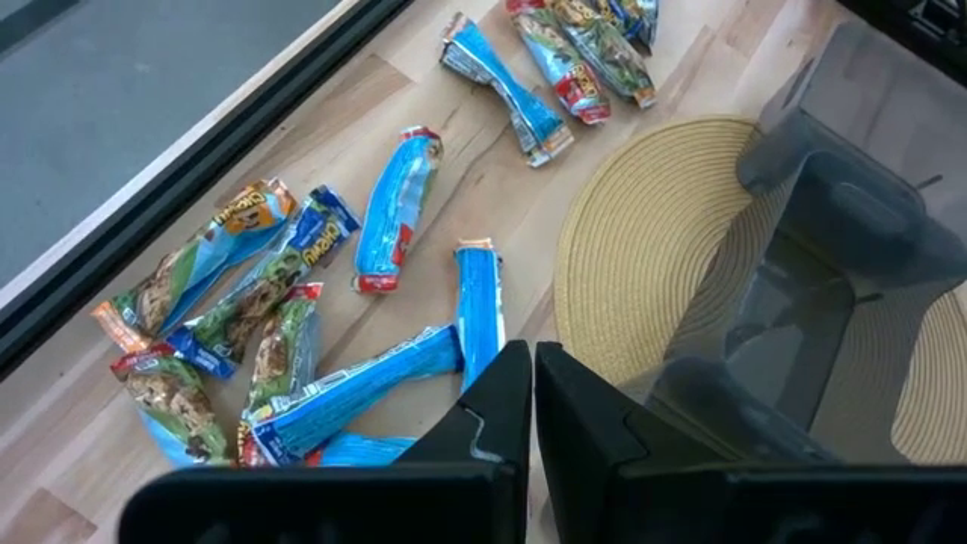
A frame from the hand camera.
**Question:** With the gripper at the image centre, which of its sides is less likely to bump the wrapper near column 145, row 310, right or left?
**Answer:** right

**Question:** Suppose the wrapper gets nudged to the left in the picture; would it end up more centred?
**Answer:** no

